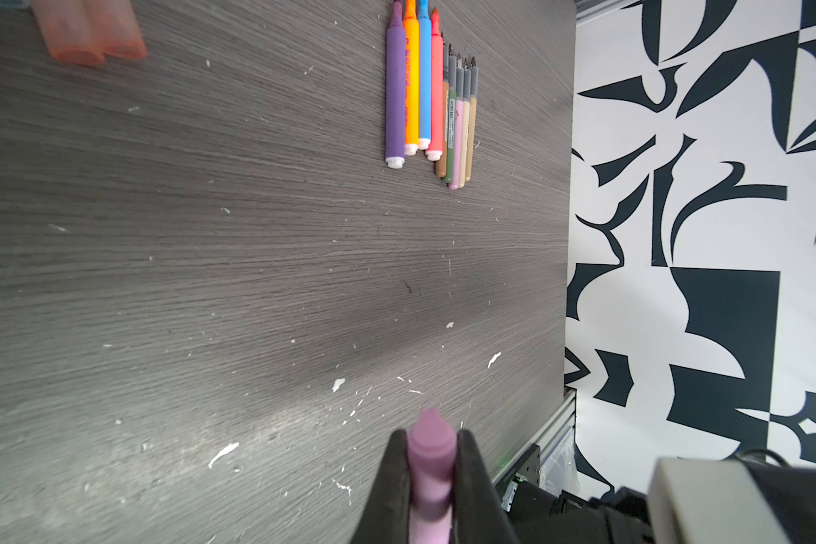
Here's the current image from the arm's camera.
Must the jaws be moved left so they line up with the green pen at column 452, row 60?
nope
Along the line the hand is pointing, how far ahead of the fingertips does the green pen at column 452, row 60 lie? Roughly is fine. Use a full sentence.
Only counting the approach direction, the green pen at column 452, row 60 is forward of the fingertip plane by 0.30 m.
